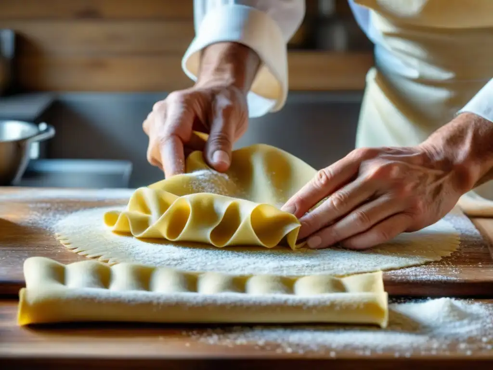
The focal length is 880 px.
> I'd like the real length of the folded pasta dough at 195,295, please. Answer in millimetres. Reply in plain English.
271 mm end to end.
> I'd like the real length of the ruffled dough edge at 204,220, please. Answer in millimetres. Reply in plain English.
175 mm end to end.
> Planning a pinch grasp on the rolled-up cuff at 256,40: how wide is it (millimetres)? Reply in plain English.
125 mm, roughly.
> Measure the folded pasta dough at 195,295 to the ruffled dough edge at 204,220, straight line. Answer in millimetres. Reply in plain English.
It's about 146 mm.
